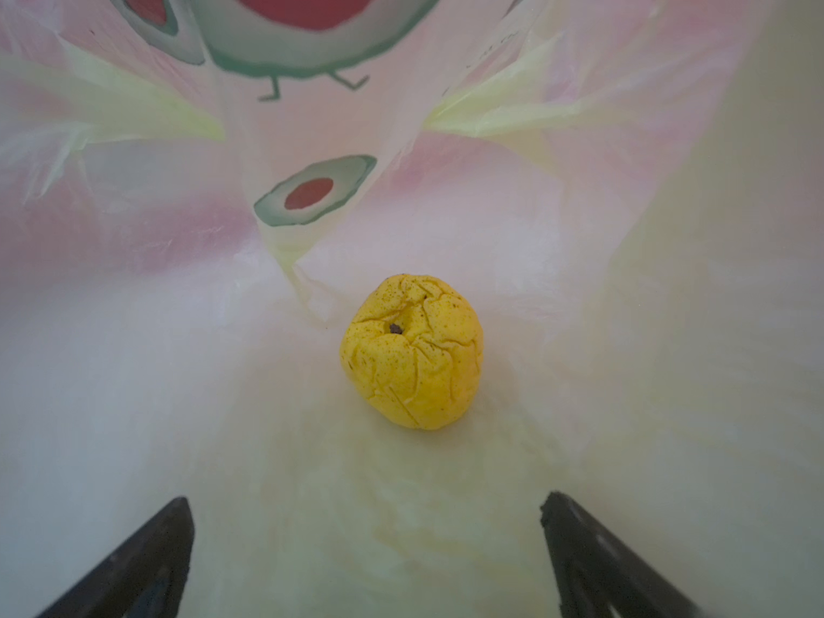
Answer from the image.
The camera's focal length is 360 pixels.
Tell me the width of the wrinkled yellow fruit in the real world.
Options: 70 mm | 49 mm | 35 mm | 99 mm
70 mm
How far from the camera would you say the wrinkled yellow fruit is?
Options: 168 mm | 366 mm
168 mm
